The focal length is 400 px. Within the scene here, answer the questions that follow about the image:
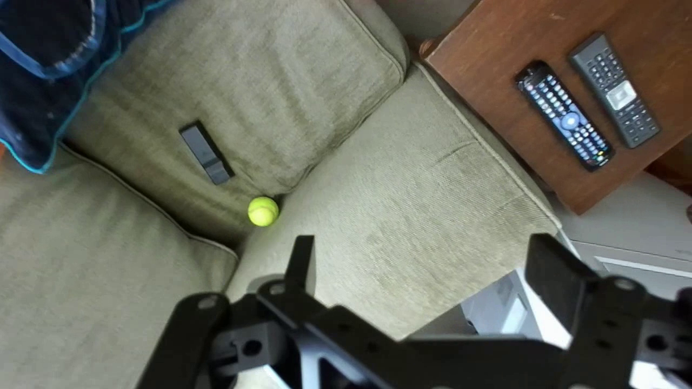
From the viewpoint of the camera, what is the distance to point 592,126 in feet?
1.980

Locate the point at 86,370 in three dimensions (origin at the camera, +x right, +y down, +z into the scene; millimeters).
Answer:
(-397, 265, 602)

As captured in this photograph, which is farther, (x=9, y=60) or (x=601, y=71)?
(x=601, y=71)

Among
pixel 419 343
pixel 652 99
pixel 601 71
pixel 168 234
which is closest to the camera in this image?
pixel 419 343

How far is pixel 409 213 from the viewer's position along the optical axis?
0.590 m

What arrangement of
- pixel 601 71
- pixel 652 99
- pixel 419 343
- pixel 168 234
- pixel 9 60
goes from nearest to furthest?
pixel 419 343
pixel 9 60
pixel 601 71
pixel 652 99
pixel 168 234

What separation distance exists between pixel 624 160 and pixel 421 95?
1.146 feet

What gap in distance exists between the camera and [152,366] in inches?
3.27

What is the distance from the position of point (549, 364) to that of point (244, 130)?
0.761m

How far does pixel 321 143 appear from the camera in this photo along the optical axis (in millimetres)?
811

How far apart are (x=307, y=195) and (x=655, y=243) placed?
0.622 m

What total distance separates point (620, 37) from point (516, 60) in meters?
0.147

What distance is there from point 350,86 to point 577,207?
0.461 m

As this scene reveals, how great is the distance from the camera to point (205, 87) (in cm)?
74.2

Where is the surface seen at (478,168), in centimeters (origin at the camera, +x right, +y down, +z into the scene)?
(18.5, -4.0, 56.5)

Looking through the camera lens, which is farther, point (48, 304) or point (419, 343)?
point (48, 304)

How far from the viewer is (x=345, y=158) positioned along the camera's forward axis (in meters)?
0.743

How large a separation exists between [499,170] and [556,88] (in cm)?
15.1

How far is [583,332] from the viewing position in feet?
0.290

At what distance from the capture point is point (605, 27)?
568 millimetres

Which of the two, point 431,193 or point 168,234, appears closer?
point 431,193

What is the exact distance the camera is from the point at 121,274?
0.673 metres

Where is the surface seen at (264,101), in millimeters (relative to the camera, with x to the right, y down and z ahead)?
(-161, -182, 759)
